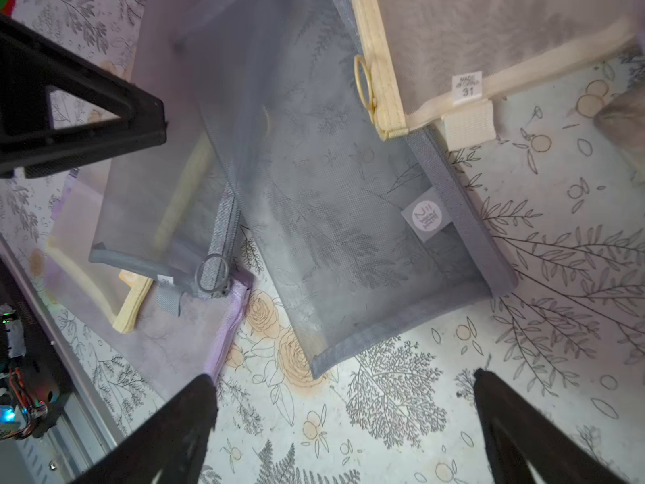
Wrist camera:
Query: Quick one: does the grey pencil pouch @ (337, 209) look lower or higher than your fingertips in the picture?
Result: Higher
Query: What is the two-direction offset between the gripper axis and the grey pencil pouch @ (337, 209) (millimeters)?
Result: Left by 5 mm, then up by 26 mm
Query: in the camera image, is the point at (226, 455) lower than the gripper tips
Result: Yes
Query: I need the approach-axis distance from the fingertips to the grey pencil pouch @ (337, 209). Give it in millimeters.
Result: 98 mm
